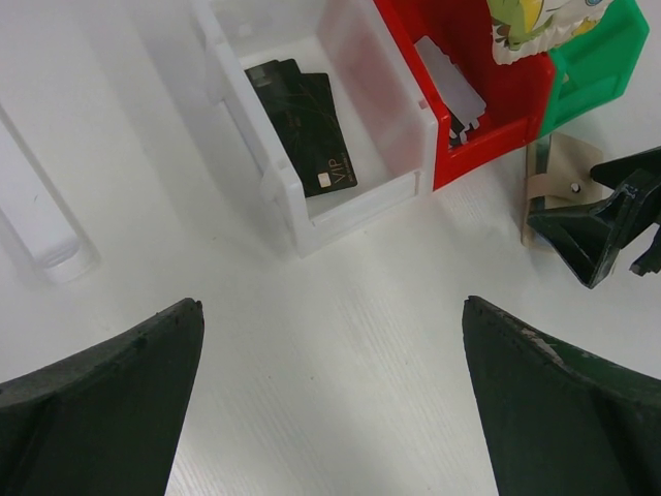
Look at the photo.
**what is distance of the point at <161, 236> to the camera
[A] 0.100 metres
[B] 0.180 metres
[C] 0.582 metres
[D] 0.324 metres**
[D] 0.324 metres

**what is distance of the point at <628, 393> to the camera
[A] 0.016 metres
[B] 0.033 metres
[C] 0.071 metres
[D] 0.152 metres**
[C] 0.071 metres

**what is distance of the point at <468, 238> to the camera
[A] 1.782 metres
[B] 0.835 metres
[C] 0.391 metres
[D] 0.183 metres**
[C] 0.391 metres

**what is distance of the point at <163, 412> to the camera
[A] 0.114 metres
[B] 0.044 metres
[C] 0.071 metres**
[A] 0.114 metres

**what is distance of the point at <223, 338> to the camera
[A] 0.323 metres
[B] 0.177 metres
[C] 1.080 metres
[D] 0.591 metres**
[A] 0.323 metres

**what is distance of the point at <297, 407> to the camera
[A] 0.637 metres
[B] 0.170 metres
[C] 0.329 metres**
[C] 0.329 metres

